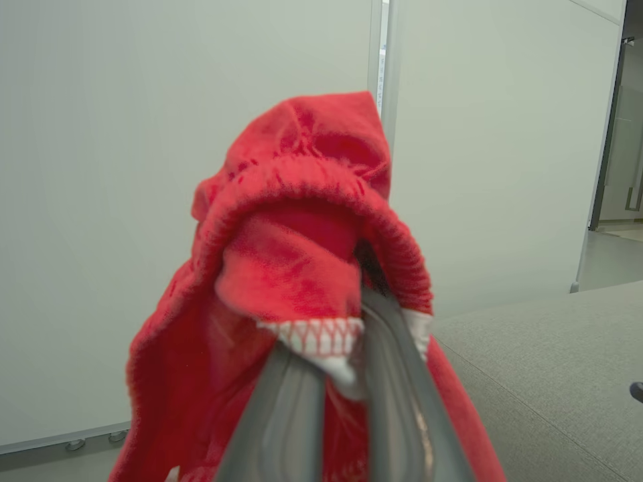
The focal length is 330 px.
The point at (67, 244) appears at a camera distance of 24.7 in.
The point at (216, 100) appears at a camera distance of 26.2 in.
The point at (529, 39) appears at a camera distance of 36.4 in.
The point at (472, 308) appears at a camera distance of 42.9 in.
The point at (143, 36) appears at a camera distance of 23.3 in.
